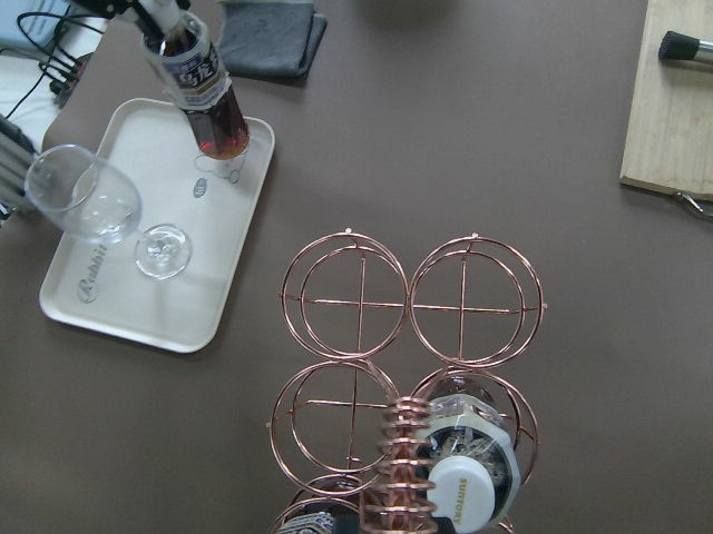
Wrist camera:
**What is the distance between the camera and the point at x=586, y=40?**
Approximately 63.7 cm.

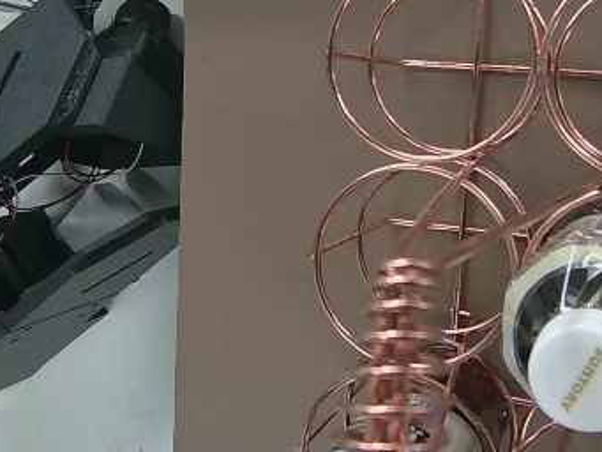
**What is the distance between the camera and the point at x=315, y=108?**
Approximately 51.2 cm.

